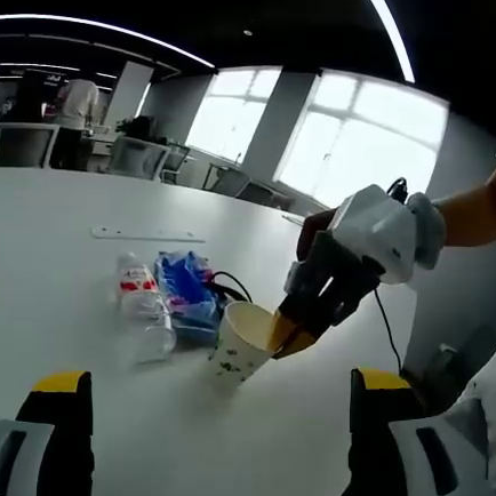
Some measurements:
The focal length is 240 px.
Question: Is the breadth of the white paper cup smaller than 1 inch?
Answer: nope

